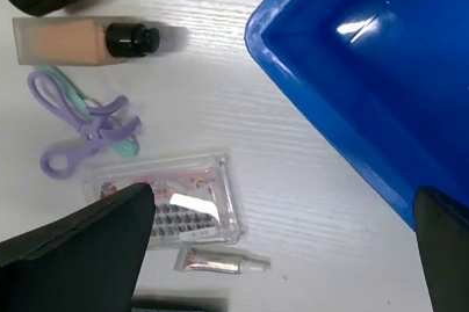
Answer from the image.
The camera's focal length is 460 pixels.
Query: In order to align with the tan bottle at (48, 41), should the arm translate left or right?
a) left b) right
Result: a
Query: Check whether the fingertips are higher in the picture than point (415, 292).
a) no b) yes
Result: b
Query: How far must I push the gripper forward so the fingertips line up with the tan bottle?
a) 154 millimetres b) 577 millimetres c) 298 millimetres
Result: a
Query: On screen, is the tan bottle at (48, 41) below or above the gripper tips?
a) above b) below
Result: a
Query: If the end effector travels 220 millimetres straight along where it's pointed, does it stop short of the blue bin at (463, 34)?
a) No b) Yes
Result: a
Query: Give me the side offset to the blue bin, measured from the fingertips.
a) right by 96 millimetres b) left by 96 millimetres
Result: a
